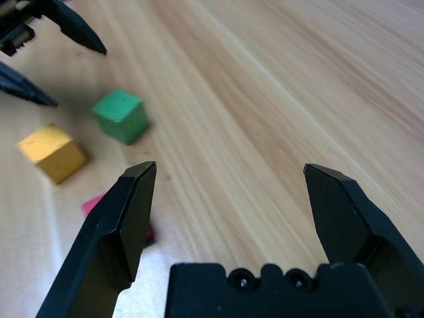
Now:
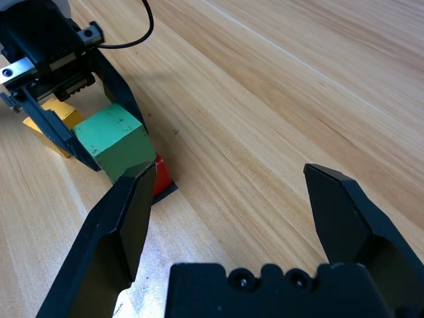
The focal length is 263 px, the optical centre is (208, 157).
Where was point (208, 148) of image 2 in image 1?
[197, 202]
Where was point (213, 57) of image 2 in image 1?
[224, 99]
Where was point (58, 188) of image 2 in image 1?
[38, 217]
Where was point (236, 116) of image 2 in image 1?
[234, 171]
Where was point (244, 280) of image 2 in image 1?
on the gripper
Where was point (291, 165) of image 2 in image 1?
[279, 241]
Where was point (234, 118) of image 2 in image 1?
[230, 172]
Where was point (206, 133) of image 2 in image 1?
[198, 185]
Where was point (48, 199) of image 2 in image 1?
[24, 228]
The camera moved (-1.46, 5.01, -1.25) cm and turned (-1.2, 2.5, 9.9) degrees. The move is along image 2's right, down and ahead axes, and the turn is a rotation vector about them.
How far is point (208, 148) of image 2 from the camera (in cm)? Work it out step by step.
In image 1: (197, 202)
Lens distortion: small
Without the rotation = (197, 202) rotated by (1.2, -2.5, -9.9) degrees = (193, 199)
Disparity in y = 199 - 148 = 51 px
Pixels from centre = 199 - 157 = 42 px
Depth = (focal length * move down - pixels from centre * move ahead) / disparity = (263 * 5.01 - 42 * (-1.25)) / 51 = (1317.63 - (-52.5)) / 51 = 1370.13 / 51 = 26.9 cm
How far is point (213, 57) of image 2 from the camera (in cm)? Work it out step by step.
In image 1: (224, 99)
Lens distortion: small
Without the rotation = (224, 99) rotated by (1.2, -2.5, -9.9) degrees = (202, 92)
Disparity in y = 92 - 57 = 35 px
Pixels from centre = 92 - 157 = -65 px
Depth = (focal length * move down - pixels from centre * move ahead) / disparity = (263 * 5.01 - (-65) * (-1.25)) / 35 = (1317.63 - 81.25) / 35 = 1236.38 / 35 = 35.3 cm
